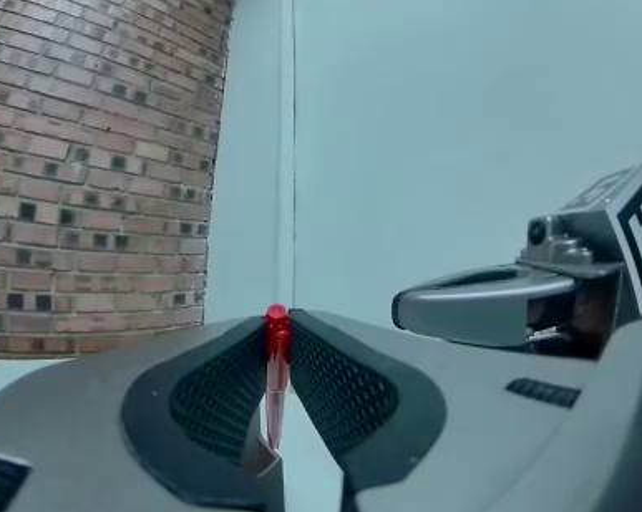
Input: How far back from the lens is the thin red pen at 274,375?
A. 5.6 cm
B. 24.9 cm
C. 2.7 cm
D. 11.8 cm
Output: D. 11.8 cm
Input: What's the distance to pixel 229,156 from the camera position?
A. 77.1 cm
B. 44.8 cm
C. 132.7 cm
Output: A. 77.1 cm
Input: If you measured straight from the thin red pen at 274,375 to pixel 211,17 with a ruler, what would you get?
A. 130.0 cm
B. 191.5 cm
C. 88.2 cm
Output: A. 130.0 cm
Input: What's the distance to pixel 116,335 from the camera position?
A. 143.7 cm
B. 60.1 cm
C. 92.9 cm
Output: B. 60.1 cm
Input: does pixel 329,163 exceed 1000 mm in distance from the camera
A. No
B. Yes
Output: A. No
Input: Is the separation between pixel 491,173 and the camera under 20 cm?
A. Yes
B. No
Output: B. No
